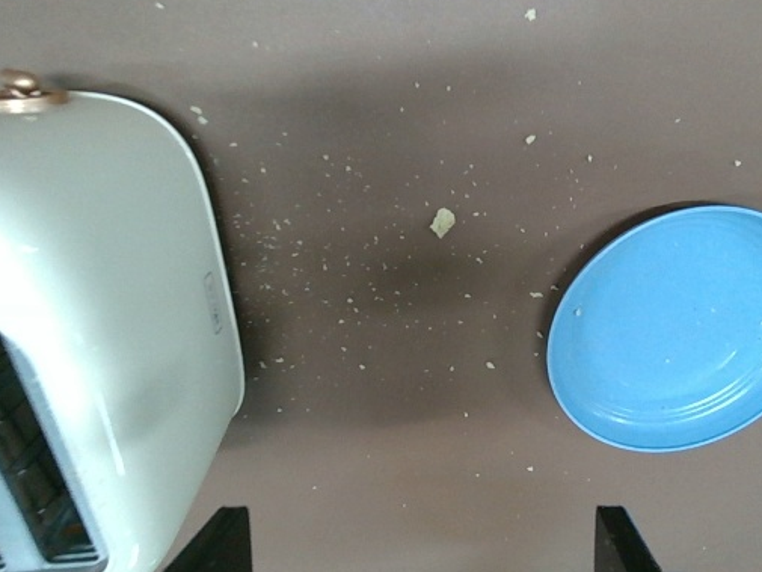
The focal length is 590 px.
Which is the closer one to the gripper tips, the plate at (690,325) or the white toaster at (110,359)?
the white toaster

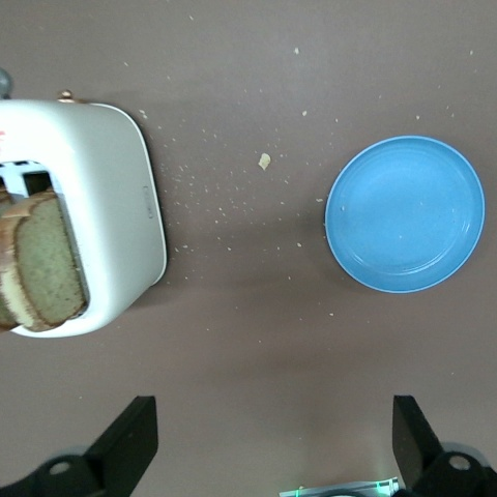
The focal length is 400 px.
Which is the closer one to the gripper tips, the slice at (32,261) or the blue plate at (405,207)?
the slice

